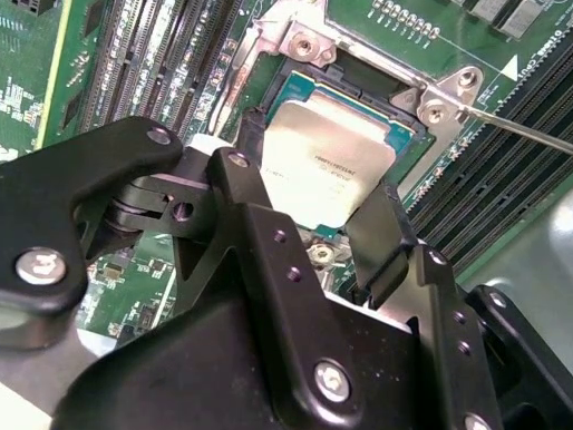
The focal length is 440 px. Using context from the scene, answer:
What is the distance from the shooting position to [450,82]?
135 mm

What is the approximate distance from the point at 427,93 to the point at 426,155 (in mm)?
26

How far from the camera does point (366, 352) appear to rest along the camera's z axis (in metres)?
0.084

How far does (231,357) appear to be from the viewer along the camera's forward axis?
6.8cm

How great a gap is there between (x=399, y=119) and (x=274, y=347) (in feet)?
0.317

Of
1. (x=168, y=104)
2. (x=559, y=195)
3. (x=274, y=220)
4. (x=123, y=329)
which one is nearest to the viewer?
(x=274, y=220)

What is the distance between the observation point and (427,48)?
0.129 metres

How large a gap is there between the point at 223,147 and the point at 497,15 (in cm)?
8.3

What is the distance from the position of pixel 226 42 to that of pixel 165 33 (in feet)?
0.058

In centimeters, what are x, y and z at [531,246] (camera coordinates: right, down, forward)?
(9.5, 1.2, 17.2)

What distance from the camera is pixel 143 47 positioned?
12.6cm

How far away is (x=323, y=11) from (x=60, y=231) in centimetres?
9.1

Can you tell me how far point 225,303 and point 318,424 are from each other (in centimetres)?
2.5

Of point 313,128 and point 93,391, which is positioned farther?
point 313,128

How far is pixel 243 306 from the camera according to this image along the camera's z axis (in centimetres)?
7.7

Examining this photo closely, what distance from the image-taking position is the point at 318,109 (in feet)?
0.442

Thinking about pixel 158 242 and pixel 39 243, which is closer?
pixel 39 243

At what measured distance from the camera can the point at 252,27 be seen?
12.4 cm

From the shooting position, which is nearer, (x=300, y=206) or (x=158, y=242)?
(x=300, y=206)

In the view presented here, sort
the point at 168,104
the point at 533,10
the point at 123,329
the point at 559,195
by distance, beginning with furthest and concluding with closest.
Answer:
the point at 123,329, the point at 559,195, the point at 168,104, the point at 533,10

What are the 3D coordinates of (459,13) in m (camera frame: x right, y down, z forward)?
(0.049, -0.057, 0.122)

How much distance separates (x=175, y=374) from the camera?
2.42 inches

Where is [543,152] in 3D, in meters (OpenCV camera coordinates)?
(0.088, -0.021, 0.150)
